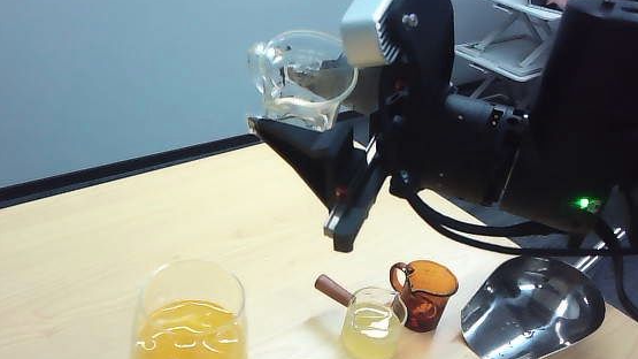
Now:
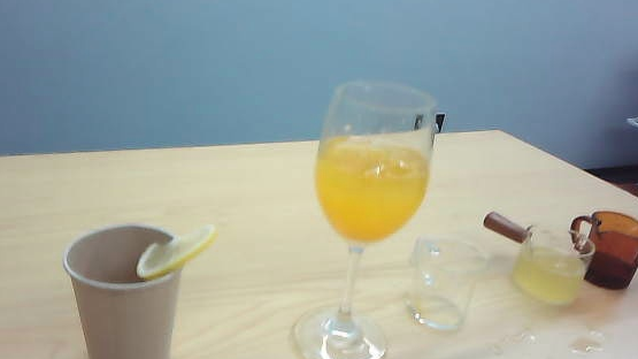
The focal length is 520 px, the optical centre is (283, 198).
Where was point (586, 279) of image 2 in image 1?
[405, 325]
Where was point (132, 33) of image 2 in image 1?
out of view
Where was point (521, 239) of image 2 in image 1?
[346, 304]
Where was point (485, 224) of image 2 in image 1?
[316, 287]
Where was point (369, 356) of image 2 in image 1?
out of view
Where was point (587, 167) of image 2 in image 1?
hidden
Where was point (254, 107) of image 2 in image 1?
[86, 68]
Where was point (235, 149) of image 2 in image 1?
[58, 201]
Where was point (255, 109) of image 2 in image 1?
[88, 71]
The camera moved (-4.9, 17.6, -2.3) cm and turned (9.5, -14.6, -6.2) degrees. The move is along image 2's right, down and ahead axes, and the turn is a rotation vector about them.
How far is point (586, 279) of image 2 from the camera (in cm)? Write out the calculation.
Same point in image 1: (405, 325)
Lens distortion: small
Without the rotation = (405, 325) rotated by (-9.5, 14.6, 6.2) degrees = (548, 463)
Disparity in y = 463 − 279 = 184 px
Pixels from centre = 463 − 198 = 265 px
Depth = (focal length × move down − pixels from centre × move ahead) / disparity = (520 × 17.6 − 265 × (-2.3)) / 184 = (9152 − (-609.5)) / 184 = 9761.5 / 184 = 53.1 cm
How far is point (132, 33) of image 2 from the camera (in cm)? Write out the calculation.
Same point in image 1: out of view, so can't triangulate
Depth ≈ 171.8 cm
